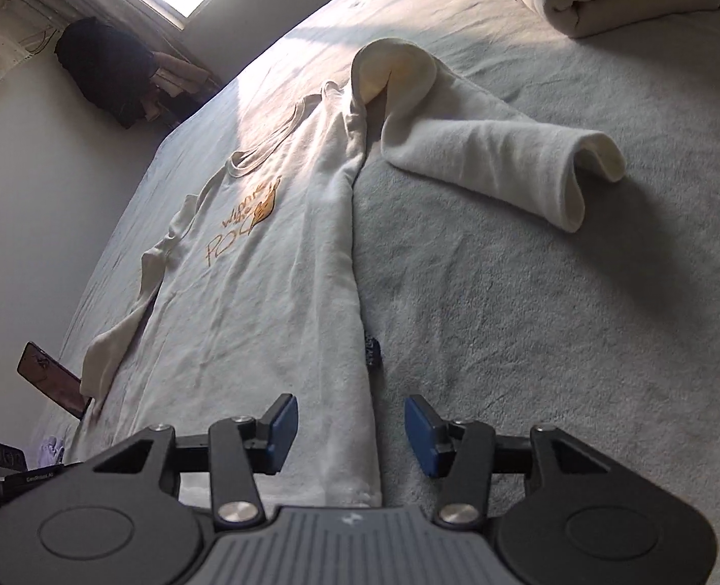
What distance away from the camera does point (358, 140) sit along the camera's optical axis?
0.316 meters

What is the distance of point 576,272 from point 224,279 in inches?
11.46

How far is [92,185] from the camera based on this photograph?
1826mm

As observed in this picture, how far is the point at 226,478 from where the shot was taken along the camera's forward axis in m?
0.065

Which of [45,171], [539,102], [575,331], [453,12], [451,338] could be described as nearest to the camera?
[575,331]

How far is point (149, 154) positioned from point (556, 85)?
2.748 metres

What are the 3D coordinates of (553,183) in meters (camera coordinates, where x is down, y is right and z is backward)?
(-0.045, 0.079, -0.136)

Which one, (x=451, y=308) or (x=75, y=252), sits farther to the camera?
(x=75, y=252)

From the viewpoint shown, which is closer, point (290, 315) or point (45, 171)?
point (290, 315)

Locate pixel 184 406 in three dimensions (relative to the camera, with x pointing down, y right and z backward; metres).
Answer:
(0.094, -0.148, -0.284)

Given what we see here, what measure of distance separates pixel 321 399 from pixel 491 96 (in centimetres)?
22.9

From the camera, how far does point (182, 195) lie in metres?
0.701

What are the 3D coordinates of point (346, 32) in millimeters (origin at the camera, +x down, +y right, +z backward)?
(-505, -21, -606)

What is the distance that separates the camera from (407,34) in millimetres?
402

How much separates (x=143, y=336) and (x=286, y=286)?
27.4 cm

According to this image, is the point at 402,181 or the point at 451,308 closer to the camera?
the point at 451,308

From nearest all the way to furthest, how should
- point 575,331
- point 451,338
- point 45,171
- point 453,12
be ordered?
point 575,331 → point 451,338 → point 453,12 → point 45,171

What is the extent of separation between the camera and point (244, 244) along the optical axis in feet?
1.108

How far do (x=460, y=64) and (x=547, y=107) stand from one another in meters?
0.126

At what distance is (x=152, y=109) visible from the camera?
6.879ft

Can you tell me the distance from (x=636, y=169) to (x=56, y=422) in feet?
3.568

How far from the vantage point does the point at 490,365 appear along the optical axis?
5.81 inches

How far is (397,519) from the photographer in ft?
0.175
